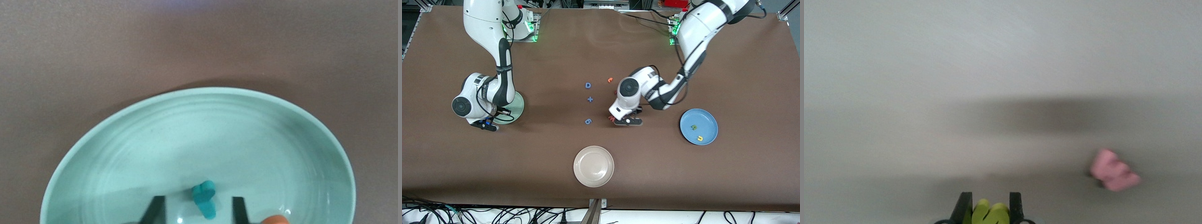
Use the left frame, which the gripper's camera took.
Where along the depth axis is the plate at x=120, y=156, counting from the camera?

approximately 162 millimeters

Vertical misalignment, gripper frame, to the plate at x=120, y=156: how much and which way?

35 millimeters up

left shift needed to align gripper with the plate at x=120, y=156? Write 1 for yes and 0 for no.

1

